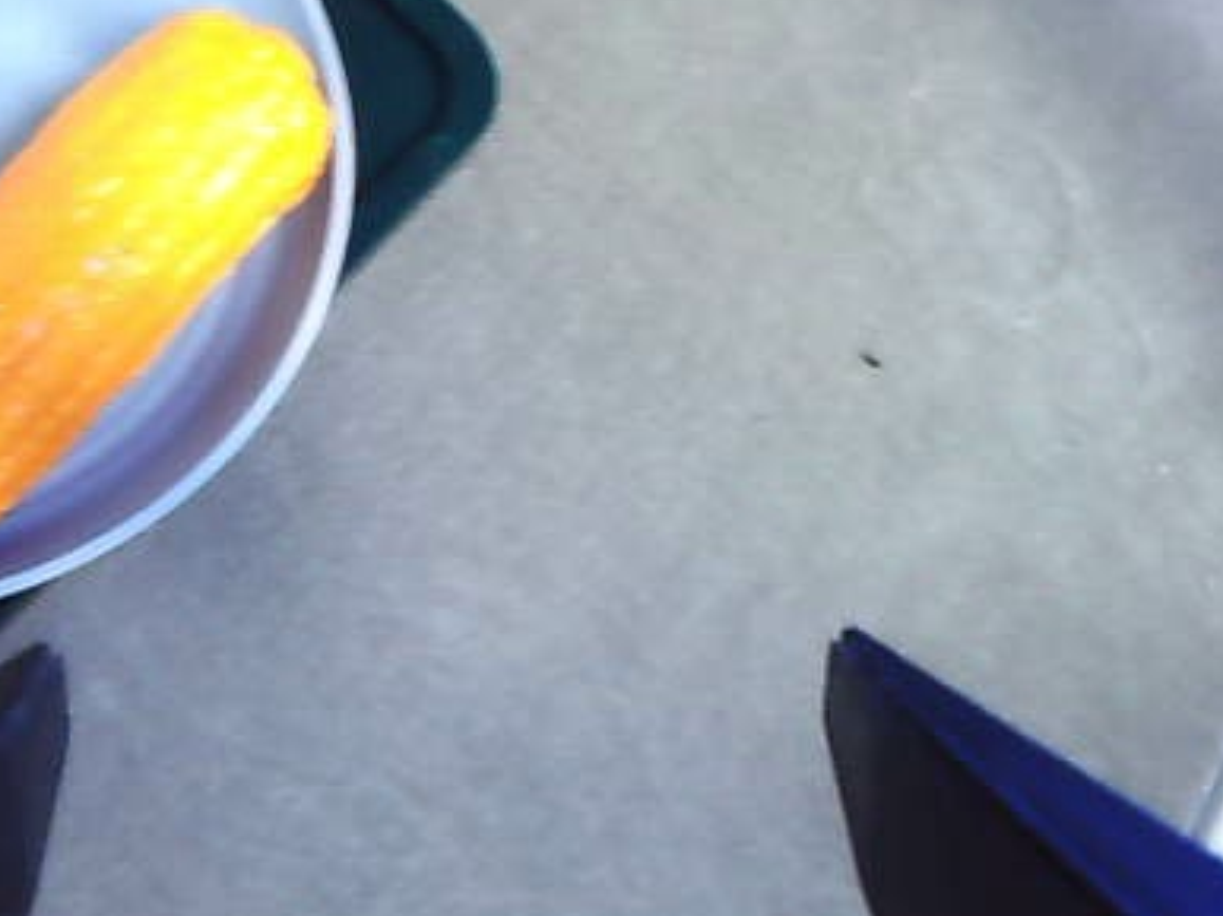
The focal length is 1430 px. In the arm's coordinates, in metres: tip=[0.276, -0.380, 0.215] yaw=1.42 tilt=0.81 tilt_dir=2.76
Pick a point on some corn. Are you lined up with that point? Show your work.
Corn: at (64, 334)
Spot straight below the gripper: (247, 853)
Error right in the picture ~ -0.043 m
Error up in the picture ~ 0.086 m
Picture right, in the arm's axes = (cos(yaw), sin(yaw)) = (cos(1.42), sin(1.42)) = (0.150, 0.989)
Picture up, in the arm's axes = (-sin(yaw), cos(yaw)) = (-0.989, 0.150)
Move = error right * picture right + error up * picture up = -0.043 * (0.150, 0.989) + 0.086 * (-0.989, 0.150) = (-0.092, -0.030) m
New position = tip + move = (0.276, -0.380) + (-0.092, -0.030) = (0.184, -0.410) m
Length of the move = sqrt((-0.092)**2 + (-0.030)**2) = 0.097 m
Lined up (within 0.02 m)? 0.097 >= 0.02, so no
